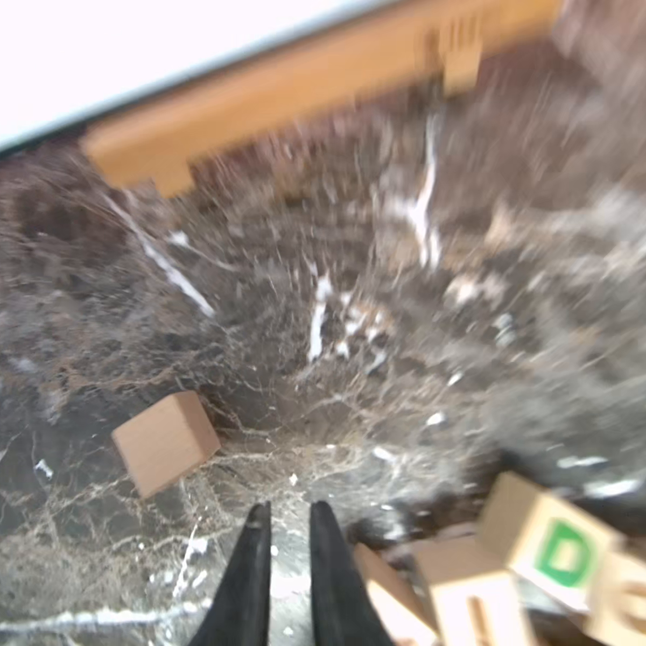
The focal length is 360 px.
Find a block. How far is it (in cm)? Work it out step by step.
Location: (166, 440)
Edges: (147, 408), (185, 474)
Span in the image = sqrt((185 - 147)^2 + (474 - 408)^2) = 76 px
Physical span ≈ 2.9 cm
Distance from the camera = focal length * physical span / span in the image = 360 * 2.9 / 76 = 13.7 cm
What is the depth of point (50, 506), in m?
0.176
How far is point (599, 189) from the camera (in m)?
0.177
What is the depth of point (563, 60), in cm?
18.7
